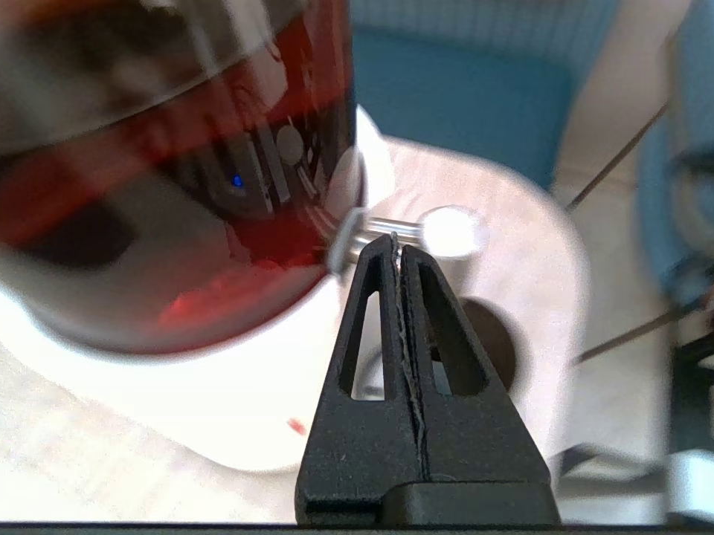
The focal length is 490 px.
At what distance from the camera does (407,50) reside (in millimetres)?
1185

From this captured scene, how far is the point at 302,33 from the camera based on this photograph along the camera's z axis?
159 millimetres

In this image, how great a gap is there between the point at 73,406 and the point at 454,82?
3.277ft

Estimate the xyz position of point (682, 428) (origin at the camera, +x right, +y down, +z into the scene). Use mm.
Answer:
(306, 152, 455)

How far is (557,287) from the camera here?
49.1cm

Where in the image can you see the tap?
(451,232)

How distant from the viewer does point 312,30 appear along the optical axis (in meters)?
0.162

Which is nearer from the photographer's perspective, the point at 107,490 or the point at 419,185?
the point at 107,490

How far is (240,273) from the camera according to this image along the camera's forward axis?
0.200 metres

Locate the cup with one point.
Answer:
(493,345)

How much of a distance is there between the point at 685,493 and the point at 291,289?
0.423 meters

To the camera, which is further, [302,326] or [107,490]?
[107,490]

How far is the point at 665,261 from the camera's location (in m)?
0.865

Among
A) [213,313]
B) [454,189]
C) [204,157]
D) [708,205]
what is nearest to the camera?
[204,157]

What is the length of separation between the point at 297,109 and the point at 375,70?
3.486 ft

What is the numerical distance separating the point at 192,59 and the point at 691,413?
52.8 cm

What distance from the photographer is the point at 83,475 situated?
1.362ft

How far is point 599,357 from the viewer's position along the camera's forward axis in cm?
121.8

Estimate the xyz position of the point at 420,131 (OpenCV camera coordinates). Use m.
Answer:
(0.135, -0.290, 1.037)
